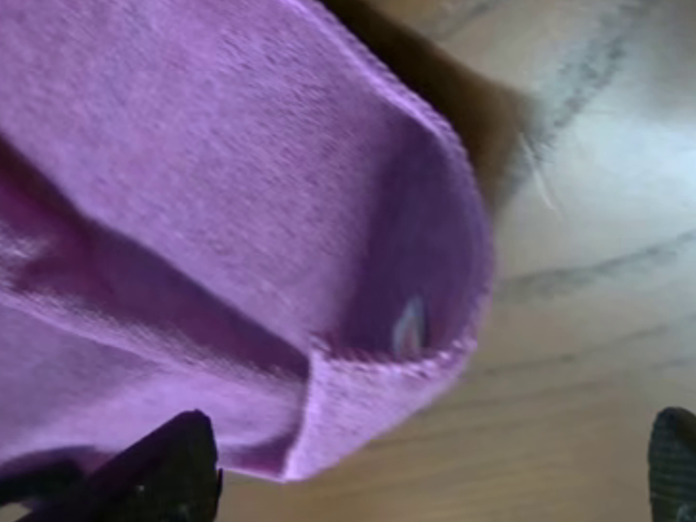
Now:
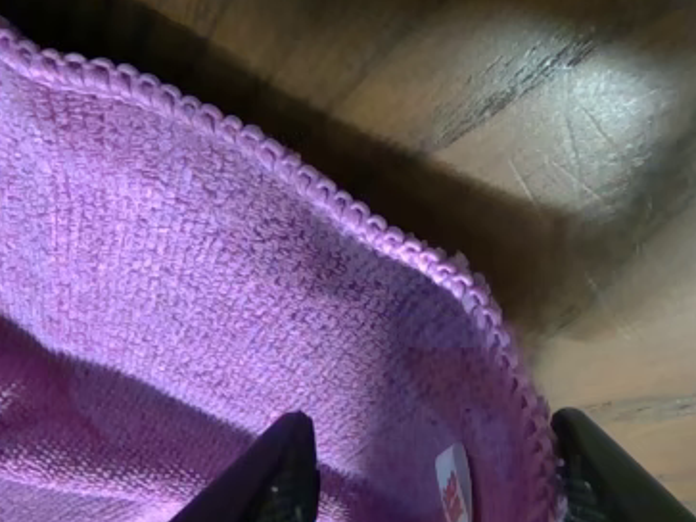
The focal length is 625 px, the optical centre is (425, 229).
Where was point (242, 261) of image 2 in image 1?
[280, 124]
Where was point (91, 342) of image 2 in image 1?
[125, 208]
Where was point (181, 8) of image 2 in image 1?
out of view
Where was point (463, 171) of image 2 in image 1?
[456, 58]
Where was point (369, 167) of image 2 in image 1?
[390, 51]
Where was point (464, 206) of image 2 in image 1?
[452, 87]
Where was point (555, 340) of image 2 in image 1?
[501, 210]
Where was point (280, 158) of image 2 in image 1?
[333, 30]
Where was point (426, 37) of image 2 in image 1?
out of view
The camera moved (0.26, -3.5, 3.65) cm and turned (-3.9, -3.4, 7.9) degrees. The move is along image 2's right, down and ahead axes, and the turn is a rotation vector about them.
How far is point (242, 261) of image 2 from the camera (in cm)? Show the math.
Match in image 1: (280, 124)
Lens distortion: small
With the camera's turn undone = (280, 124) rotated by (3.9, 3.4, -7.9) degrees = (301, 100)
Shift in y = 100 - 261 = -161 px
Pixels from centre = 100 - 229 = -129 px
Depth = (focal length × move down - pixels from centre × move ahead) / shift = (625 × (-3.5) - (-129) × 3.65) / (-161) = (-2187.5 - (-470.85)) / (-161) = -1716.65 / (-161) = 10.7 cm
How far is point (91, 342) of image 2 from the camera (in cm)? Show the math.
Match in image 1: (125, 208)
Lens distortion: small
With the camera's turn undone = (125, 208) rotated by (3.9, 3.4, -7.9) degrees = (166, 205)
Shift in y = 205 - 342 = -137 px
Pixels from centre = 205 - 229 = -24 px
Depth = (focal length × move down - pixels from centre × move ahead) / shift = (625 × (-3.5) - (-24) × 3.65) / (-137) = (-2187.5 - (-87.6)) / (-137) = -2099.9 / (-137) = 15.3 cm
